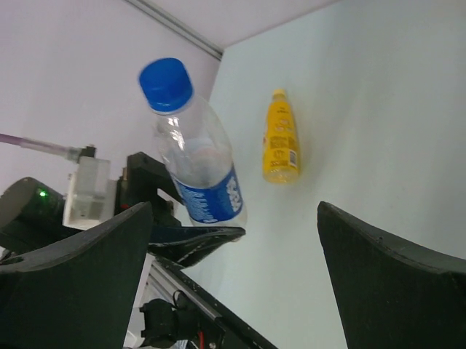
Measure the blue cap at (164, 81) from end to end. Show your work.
Actual size ~ 3.1 cm
Endpoints: (155, 61), (177, 108)
Apparent size = sqrt((177 - 155)**2 + (108 - 61)**2) = 52 px
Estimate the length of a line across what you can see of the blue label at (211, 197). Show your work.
Actual size ~ 5.3 cm
Endpoints: (185, 204), (240, 191)
Apparent size = sqrt((240 - 185)**2 + (204 - 191)**2) = 57 px
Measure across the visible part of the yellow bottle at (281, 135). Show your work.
Actual size ~ 6.3 cm
Endpoints: (264, 135), (296, 135)
Apparent size = 296 - 264 = 32 px
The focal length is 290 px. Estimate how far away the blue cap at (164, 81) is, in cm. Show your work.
Depth = focal length * actual size / apparent size = 290 * 3.1 / 52 = 17.3 cm
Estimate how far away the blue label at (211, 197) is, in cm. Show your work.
Depth = focal length * actual size / apparent size = 290 * 5.3 / 57 = 27.0 cm
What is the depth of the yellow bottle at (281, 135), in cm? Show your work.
Depth = focal length * actual size / apparent size = 290 * 6.3 / 32 = 57.1 cm
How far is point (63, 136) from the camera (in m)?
0.73
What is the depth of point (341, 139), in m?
0.51
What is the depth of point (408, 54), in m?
0.46
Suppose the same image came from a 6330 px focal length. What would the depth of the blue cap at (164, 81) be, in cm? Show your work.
Depth = focal length * actual size / apparent size = 6330 * 3.1 / 52 = 377.4 cm
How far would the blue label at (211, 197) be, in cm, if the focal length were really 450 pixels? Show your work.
Depth = focal length * actual size / apparent size = 450 * 5.3 / 57 = 41.8 cm
